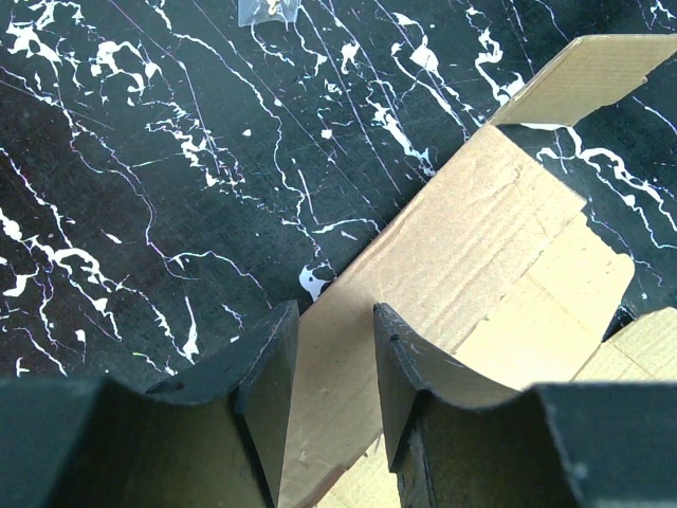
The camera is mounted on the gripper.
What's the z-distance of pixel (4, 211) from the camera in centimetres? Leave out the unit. 24.5
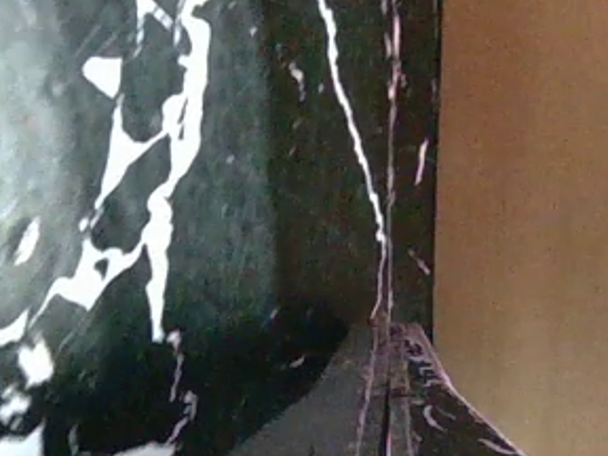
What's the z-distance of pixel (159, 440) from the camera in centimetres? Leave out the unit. 10.5
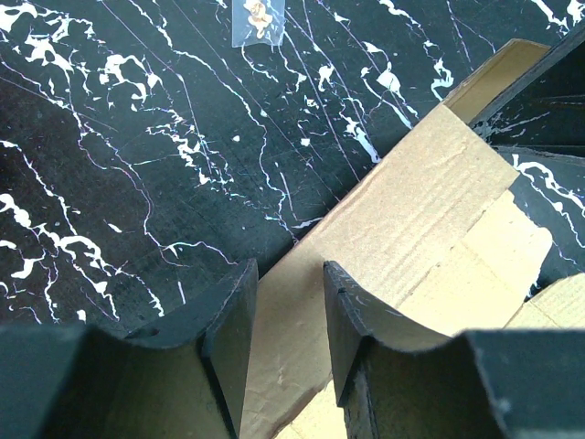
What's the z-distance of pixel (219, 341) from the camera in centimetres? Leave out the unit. 8.0
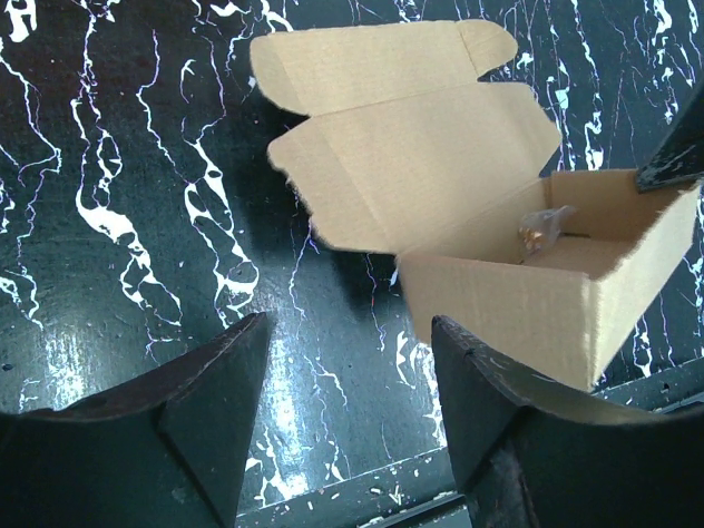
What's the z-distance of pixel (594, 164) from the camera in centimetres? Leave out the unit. 38.4
